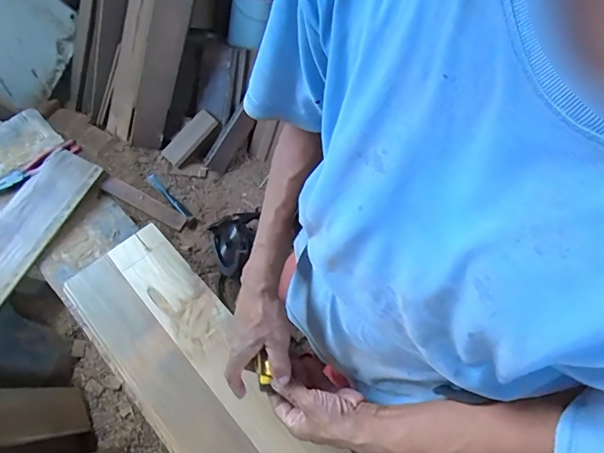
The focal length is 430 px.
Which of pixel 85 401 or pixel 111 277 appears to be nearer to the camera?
pixel 111 277

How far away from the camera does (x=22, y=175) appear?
780 mm

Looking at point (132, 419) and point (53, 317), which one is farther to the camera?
point (53, 317)

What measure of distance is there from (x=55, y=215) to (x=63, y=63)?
1.015m

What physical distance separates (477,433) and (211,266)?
3.520 feet

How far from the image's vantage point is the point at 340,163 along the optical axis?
0.337 m

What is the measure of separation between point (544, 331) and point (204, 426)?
0.498m

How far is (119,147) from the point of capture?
4.855 feet

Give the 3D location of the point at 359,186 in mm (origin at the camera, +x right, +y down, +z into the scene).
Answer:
(41, -30, 332)

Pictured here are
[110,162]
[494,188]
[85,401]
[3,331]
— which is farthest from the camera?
[110,162]

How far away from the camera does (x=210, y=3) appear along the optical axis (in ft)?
5.406

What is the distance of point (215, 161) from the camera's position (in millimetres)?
1549

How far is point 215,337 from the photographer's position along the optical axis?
669 mm

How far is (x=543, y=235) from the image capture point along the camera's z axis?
23.2 cm

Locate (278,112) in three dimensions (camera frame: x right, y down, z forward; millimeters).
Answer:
(-27, -119, 452)

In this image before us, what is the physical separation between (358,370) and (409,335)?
19.9 cm

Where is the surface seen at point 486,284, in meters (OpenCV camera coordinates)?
(0.112, 0.036, 0.280)

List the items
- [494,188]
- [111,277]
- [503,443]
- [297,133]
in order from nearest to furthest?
[494,188]
[503,443]
[297,133]
[111,277]

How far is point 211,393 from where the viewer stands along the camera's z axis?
0.633m

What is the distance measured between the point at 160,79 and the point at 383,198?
1.347 metres

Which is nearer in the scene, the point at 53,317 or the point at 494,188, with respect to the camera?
the point at 494,188

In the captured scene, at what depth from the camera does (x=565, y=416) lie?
1.213 feet

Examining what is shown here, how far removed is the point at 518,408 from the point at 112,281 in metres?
0.588
